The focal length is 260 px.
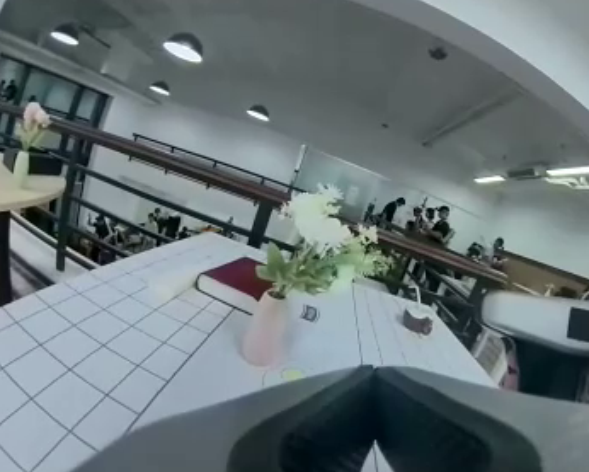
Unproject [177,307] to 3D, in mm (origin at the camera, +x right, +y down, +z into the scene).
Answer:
(-239, 139, 519)

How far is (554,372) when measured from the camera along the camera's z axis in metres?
0.091

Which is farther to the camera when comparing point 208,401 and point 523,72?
point 523,72

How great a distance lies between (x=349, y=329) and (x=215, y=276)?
0.355 metres

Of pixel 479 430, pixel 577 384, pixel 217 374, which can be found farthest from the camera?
pixel 217 374

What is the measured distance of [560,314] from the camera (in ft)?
0.289

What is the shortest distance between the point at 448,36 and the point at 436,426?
1.716 m

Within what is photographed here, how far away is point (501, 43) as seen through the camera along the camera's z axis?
0.867 m

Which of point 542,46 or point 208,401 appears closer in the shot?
point 208,401

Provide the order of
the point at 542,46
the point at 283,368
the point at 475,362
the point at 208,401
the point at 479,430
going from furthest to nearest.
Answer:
the point at 542,46 > the point at 475,362 > the point at 283,368 > the point at 208,401 > the point at 479,430

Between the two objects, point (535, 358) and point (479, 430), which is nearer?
point (479, 430)

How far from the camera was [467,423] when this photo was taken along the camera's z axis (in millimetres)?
49

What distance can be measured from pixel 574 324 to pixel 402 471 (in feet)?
0.393

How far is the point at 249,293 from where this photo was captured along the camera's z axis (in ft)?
1.909

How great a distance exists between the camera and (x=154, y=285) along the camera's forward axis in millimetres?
569

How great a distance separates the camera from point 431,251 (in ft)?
3.765

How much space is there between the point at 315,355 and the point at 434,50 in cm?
295.2

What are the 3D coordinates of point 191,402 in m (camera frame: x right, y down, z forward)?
(-0.148, 0.214, 0.313)

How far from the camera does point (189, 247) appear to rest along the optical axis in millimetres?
849

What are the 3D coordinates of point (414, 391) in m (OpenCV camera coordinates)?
(0.039, 0.055, 0.074)

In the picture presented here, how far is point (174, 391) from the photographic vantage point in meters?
0.324

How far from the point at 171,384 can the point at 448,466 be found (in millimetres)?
381

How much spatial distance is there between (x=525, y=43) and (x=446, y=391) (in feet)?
5.879
